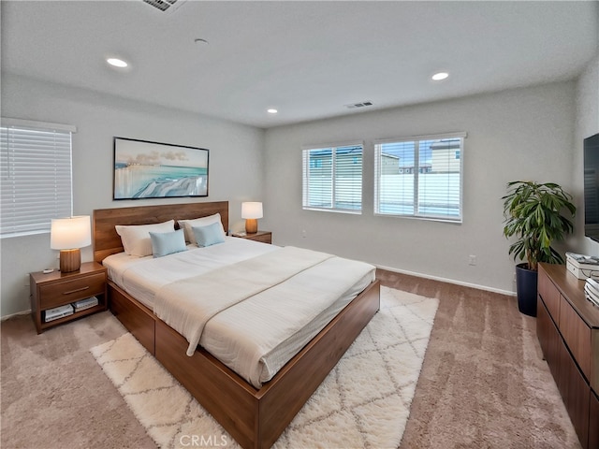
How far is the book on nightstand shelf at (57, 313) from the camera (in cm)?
275.6
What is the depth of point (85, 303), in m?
2.936
